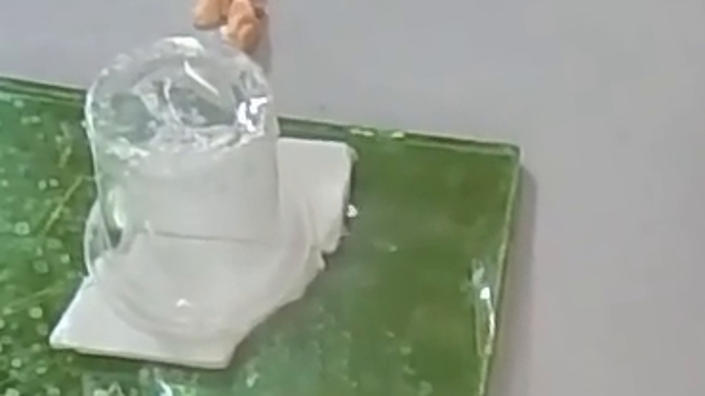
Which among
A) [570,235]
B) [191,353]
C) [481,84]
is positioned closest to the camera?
[191,353]

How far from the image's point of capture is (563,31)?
0.239 meters

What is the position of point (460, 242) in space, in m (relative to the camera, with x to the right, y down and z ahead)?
(0.019, 0.008, 0.197)

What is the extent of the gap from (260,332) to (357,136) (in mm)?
46

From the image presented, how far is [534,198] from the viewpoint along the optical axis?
0.687 ft

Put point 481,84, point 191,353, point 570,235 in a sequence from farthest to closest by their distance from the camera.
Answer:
point 481,84, point 570,235, point 191,353

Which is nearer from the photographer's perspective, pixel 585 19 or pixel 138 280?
pixel 138 280

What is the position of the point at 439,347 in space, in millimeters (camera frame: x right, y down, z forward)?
(14, 24, 183)

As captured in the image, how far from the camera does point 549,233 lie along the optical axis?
0.673ft

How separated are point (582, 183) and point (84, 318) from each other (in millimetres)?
96

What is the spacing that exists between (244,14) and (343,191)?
48 millimetres

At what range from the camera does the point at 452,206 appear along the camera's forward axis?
0.202 metres

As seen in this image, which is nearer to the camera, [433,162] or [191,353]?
[191,353]

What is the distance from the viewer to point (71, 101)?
0.214 m

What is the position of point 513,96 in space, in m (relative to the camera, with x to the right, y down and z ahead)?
(0.032, -0.020, 0.228)

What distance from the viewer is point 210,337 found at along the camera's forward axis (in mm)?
181

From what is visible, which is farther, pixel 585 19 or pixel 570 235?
pixel 585 19

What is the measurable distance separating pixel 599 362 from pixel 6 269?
0.335 feet

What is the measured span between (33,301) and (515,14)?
119 millimetres

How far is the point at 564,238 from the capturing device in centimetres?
20.5

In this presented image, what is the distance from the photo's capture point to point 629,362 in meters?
0.188

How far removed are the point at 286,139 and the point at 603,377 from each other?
69 mm

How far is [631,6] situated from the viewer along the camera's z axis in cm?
24.2
